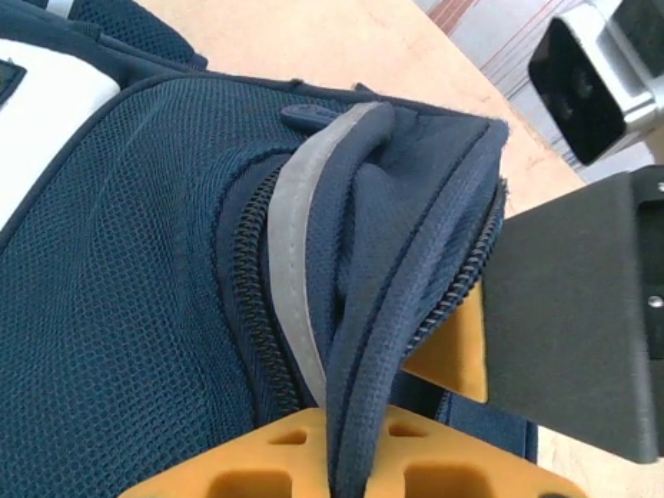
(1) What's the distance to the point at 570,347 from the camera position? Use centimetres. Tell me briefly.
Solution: The camera sees the point at 570,347 at a depth of 11.4 cm.
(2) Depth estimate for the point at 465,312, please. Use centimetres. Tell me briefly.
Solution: The point at 465,312 sits 12.0 cm from the camera.
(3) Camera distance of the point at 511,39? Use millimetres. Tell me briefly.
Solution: Looking through the camera, the point at 511,39 is about 595 mm away.
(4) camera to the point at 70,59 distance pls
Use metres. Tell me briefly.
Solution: From where the picture was taken, the point at 70,59 is about 0.233 m away.
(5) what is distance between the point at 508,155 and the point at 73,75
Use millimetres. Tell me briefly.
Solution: Going straight from the point at 508,155 to the point at 73,75 covers 409 mm.
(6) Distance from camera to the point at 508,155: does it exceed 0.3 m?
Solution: yes
